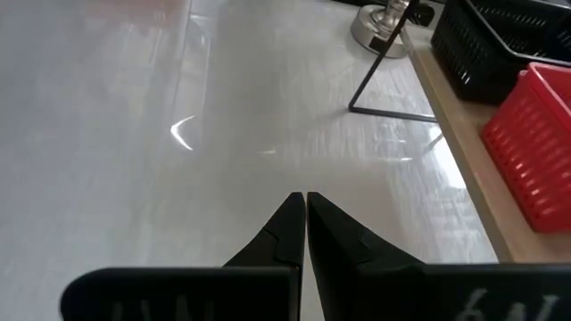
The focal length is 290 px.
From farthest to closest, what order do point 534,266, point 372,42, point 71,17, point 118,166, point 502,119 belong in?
point 372,42
point 71,17
point 118,166
point 502,119
point 534,266

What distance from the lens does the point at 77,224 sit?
0.271 m

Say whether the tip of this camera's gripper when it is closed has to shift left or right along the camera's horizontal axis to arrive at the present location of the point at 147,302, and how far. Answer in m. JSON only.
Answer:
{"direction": "left", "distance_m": 0.027}

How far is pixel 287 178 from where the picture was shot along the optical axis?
0.353 meters

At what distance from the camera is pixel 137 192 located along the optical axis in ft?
0.988

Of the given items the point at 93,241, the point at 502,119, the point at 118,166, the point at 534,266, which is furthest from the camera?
the point at 118,166

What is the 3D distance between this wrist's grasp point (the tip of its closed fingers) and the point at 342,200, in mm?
254

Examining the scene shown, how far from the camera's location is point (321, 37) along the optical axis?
21.18 inches

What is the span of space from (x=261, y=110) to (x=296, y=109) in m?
0.052

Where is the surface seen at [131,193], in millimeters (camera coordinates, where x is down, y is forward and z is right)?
(35, 299, -157)

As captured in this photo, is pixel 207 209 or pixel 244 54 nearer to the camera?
pixel 207 209

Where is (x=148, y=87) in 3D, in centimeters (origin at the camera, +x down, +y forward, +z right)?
(-9.5, 38.0, -17.7)

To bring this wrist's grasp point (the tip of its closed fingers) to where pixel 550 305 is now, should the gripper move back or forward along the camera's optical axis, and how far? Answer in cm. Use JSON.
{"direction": "back", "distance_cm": 7.2}

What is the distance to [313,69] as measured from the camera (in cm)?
47.9

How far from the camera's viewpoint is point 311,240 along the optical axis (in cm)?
9.3

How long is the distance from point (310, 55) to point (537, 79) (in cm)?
35.3

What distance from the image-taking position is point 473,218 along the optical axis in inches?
15.15

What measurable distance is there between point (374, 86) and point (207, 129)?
0.292 m

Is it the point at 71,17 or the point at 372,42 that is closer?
the point at 71,17

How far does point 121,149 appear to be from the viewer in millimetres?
324

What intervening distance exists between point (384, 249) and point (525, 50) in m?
0.394

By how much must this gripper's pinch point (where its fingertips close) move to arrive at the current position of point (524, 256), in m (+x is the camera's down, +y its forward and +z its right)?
(0.044, 0.079, 0.146)

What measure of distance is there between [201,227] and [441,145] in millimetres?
373

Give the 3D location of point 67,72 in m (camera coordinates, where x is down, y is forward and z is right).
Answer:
(-0.110, 0.364, -0.273)

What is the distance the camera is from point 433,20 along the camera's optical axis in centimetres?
65.5

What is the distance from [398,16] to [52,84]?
1.785 ft

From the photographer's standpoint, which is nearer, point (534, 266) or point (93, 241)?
point (534, 266)
